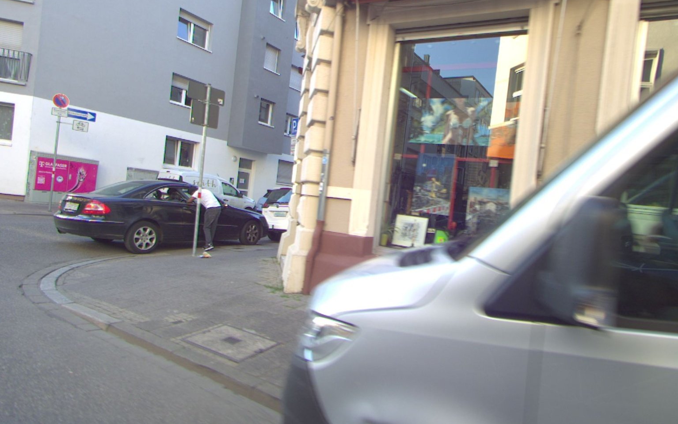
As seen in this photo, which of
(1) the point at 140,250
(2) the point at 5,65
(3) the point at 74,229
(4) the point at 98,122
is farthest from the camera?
(4) the point at 98,122

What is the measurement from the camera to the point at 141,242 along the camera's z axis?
28.7 feet

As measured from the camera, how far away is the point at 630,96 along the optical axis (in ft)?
3.95

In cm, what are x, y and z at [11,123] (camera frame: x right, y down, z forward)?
(-1088, -285, 1538)

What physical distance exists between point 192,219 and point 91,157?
9868mm

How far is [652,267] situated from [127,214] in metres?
8.86

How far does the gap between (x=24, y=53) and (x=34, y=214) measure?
543 cm

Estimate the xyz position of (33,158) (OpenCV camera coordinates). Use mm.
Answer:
(-10074, -1688, 15212)

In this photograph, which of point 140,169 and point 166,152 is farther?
point 166,152

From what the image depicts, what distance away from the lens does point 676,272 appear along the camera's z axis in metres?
1.07

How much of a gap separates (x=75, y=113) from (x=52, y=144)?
2203mm

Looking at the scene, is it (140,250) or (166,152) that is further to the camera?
(166,152)

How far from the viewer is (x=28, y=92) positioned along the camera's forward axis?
49.9ft

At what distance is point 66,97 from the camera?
52.7 feet

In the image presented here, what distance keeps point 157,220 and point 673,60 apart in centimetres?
906

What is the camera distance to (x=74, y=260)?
7713 mm

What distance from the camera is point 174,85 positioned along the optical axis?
19658 mm

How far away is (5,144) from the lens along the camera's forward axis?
15456 mm

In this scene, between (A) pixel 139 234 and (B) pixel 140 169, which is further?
(B) pixel 140 169

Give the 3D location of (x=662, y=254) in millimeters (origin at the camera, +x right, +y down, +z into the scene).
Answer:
(837, 107, 1071)

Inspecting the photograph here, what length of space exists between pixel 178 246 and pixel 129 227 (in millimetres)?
2020

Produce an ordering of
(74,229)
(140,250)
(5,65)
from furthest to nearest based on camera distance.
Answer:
(5,65), (140,250), (74,229)

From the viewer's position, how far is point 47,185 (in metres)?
15.5
